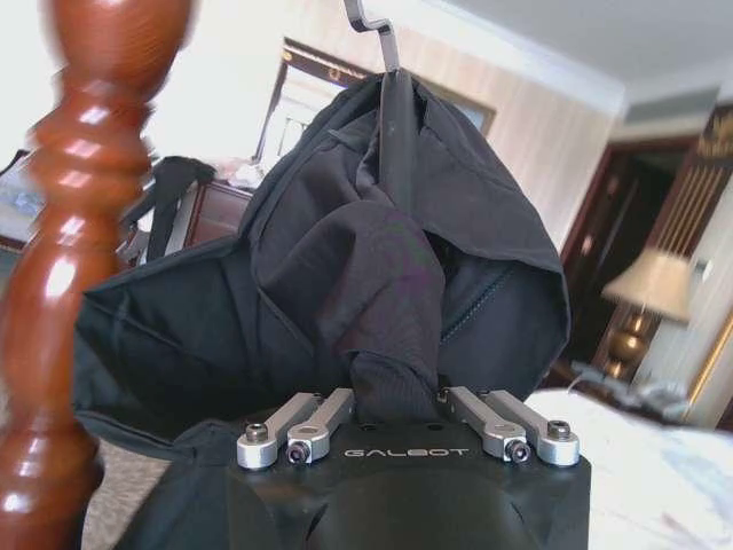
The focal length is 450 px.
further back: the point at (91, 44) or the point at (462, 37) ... The point at (462, 37)
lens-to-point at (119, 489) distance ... 1.43m
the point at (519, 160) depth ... 3.53m
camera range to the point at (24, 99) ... 2.92m
